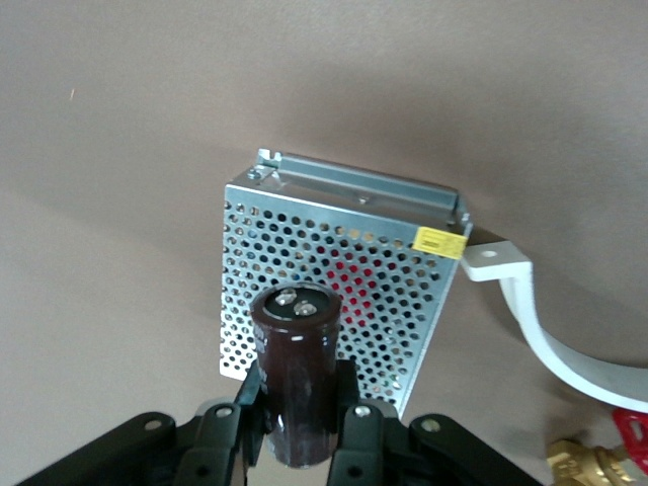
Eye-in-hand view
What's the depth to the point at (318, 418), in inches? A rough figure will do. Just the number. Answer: 5
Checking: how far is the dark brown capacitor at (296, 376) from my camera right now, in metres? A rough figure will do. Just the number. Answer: 0.12
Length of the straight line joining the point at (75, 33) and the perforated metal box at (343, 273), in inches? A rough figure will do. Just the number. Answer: 7
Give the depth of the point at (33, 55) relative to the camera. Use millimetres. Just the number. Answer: 190
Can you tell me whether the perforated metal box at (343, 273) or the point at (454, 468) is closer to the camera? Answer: point at (454, 468)
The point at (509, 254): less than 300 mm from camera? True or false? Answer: true
